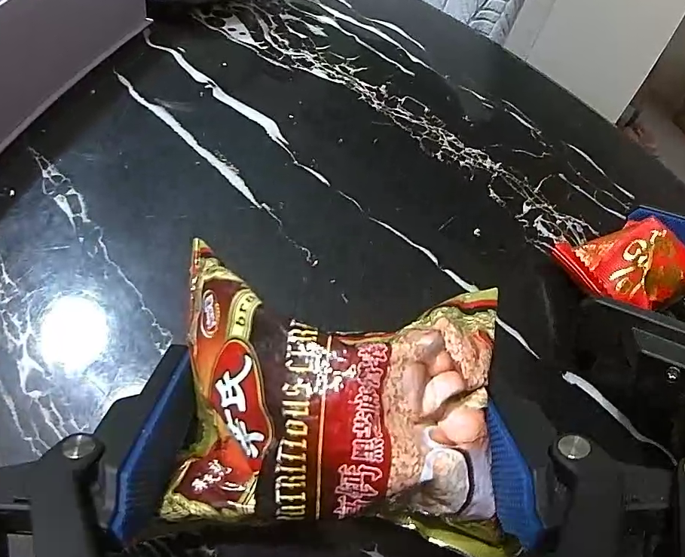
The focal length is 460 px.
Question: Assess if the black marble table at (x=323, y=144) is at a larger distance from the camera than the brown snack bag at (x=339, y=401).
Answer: yes

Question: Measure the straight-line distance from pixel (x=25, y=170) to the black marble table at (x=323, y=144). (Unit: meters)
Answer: ~0.121 m

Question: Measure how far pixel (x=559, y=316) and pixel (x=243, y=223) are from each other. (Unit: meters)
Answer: ~0.119 m

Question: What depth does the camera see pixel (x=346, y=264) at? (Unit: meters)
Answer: ~0.152 m

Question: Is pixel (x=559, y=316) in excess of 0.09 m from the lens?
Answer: yes

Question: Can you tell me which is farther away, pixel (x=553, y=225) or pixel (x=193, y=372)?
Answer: pixel (x=553, y=225)

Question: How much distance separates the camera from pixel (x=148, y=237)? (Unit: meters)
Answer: ~0.143 m

